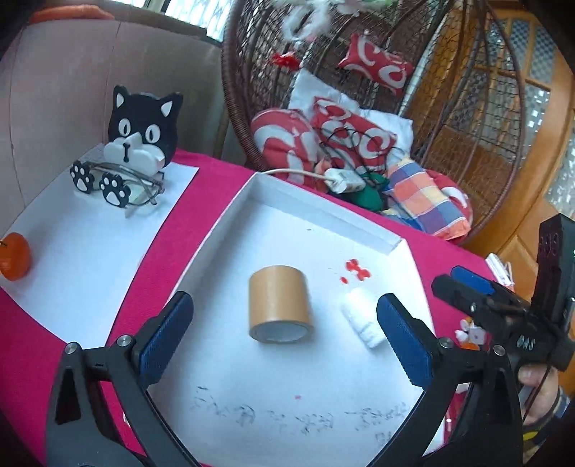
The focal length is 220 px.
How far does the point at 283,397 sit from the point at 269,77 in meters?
0.792

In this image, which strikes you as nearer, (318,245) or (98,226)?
(98,226)

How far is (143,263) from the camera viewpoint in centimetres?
17.8

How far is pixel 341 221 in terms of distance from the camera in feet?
1.054

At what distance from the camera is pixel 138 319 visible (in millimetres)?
141

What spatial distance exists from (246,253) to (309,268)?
2.96 inches

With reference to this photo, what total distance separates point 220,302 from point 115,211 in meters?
0.163

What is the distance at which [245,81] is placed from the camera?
45.4cm

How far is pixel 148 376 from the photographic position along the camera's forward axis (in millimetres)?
57

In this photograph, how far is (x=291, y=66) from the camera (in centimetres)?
45.8

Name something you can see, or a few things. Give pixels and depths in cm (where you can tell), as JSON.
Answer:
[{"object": "white sheet", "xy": [90, 251]}, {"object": "pink tablecloth", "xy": [215, 172], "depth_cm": 33.1}, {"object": "white tray", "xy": [323, 204], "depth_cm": 31.2}]

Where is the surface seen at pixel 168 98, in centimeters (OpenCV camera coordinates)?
(-13.7, -16.3, 20.1)

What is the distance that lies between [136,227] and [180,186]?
9.6cm

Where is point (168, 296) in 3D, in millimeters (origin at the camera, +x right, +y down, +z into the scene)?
(-100, 53, 168)

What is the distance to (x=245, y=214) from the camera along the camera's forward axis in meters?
0.280

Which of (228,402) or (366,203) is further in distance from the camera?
(366,203)

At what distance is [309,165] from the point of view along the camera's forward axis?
1.372ft

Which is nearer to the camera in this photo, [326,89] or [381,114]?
[326,89]
